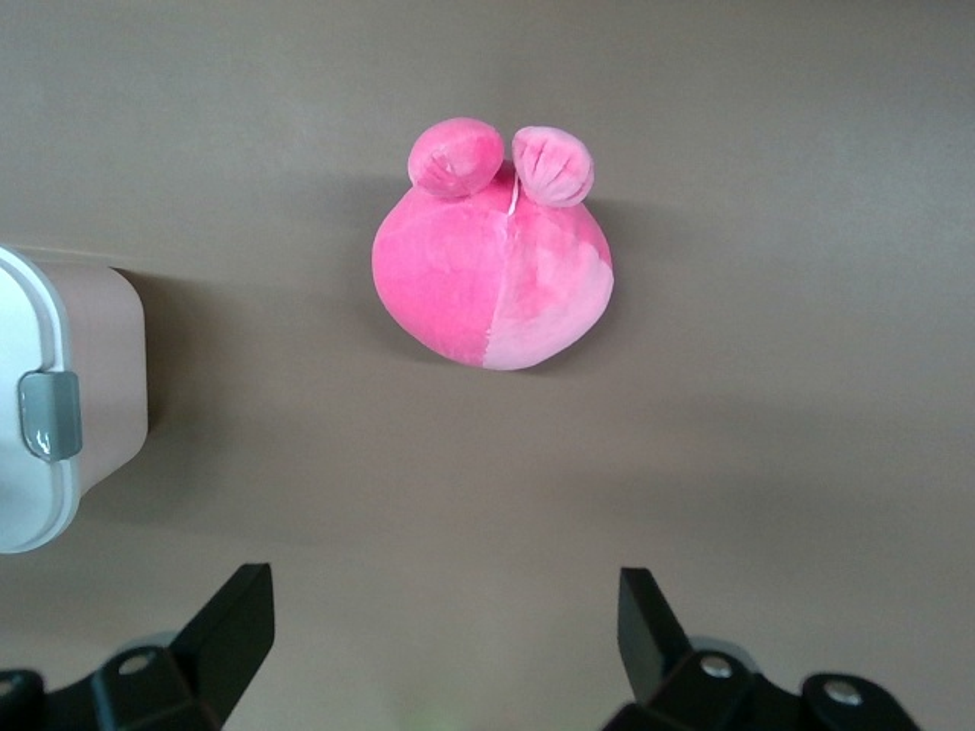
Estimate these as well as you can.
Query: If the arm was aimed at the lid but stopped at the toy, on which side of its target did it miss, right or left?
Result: right
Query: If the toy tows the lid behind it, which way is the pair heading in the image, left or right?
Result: right
